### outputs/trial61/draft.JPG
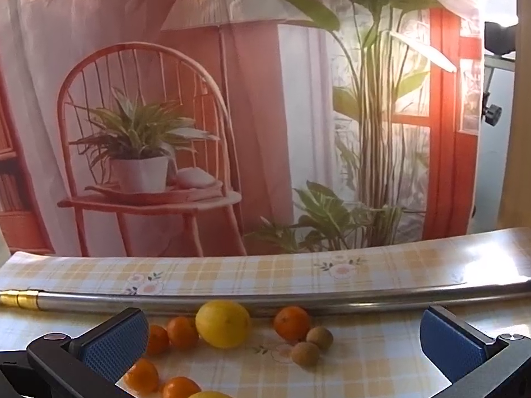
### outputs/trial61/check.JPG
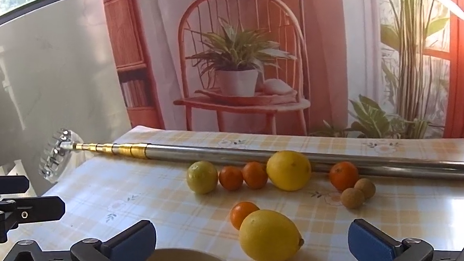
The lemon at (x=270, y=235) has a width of 6.2 cm.
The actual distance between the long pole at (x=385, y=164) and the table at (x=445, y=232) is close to 13.7 cm.
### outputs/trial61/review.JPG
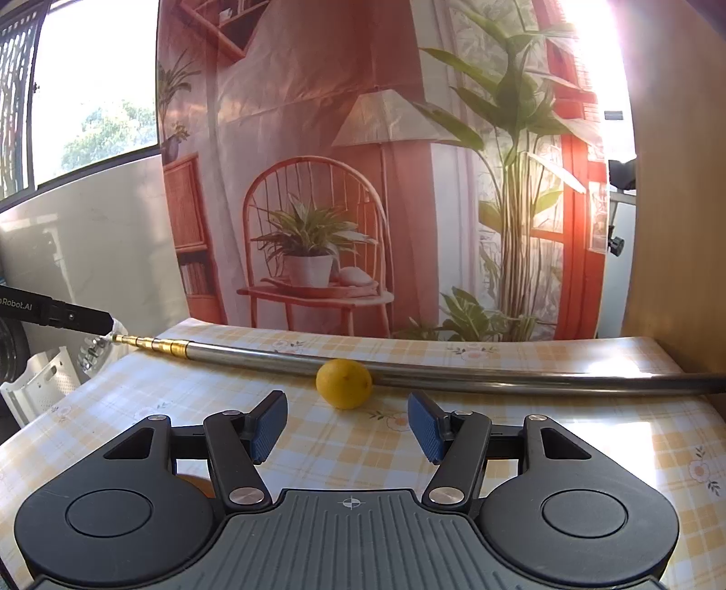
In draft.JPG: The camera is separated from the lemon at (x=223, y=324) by 42.7 cm.
